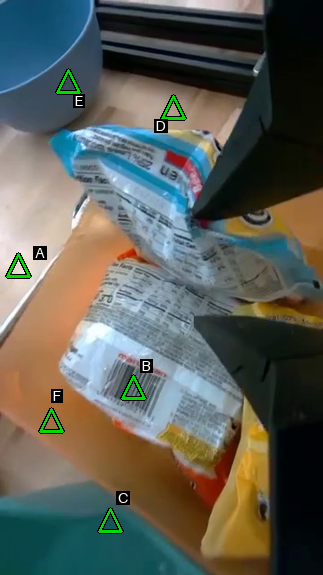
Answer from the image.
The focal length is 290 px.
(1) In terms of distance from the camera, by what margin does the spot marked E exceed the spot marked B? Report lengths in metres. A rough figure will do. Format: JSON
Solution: {"answer_m": 0.09}
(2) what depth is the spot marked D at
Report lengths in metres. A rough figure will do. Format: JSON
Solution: {"answer_m": 0.28}
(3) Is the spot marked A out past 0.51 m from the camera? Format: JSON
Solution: {"answer": false}
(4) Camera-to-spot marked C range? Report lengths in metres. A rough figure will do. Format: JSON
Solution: {"answer_m": 0.17}
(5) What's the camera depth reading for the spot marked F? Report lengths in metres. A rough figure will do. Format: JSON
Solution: {"answer_m": 0.16}
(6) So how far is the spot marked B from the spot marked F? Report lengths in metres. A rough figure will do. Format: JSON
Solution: {"answer_m": 0.05}
